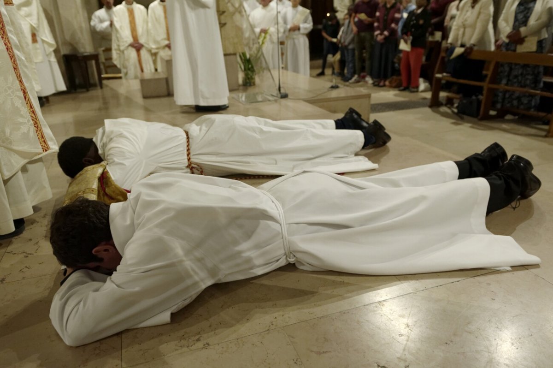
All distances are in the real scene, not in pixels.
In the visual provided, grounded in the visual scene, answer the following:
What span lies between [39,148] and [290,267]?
5.55ft

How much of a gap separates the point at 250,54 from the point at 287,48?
3077mm

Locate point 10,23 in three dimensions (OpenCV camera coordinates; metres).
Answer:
(-1.66, -1.00, 2.66)

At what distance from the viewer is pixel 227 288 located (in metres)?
2.04

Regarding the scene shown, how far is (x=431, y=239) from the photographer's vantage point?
2104 millimetres

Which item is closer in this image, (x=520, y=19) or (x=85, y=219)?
(x=85, y=219)

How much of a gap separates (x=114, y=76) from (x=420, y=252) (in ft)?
32.0

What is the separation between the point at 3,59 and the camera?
2.42 metres

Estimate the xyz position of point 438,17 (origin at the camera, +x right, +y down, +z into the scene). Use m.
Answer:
(3.01, -3.09, 7.93)

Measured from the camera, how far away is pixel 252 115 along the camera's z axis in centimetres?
486

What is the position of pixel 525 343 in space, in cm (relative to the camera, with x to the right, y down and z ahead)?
(96, 62, 164)

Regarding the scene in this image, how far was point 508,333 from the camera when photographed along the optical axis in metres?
1.70

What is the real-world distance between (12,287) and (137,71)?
817cm

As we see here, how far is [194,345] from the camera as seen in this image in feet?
5.64

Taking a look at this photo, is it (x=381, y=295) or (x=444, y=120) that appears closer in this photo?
(x=381, y=295)

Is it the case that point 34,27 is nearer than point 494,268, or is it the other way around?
point 494,268

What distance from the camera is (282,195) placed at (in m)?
2.12

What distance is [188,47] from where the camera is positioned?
4.93 metres

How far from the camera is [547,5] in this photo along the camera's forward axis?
498 cm

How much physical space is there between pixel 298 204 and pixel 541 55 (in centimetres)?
414

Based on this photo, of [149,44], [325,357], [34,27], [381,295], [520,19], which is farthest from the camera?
[149,44]

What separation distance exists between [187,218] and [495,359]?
1.27m

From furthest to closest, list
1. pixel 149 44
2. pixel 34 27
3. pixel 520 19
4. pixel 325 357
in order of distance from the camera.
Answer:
pixel 149 44, pixel 34 27, pixel 520 19, pixel 325 357
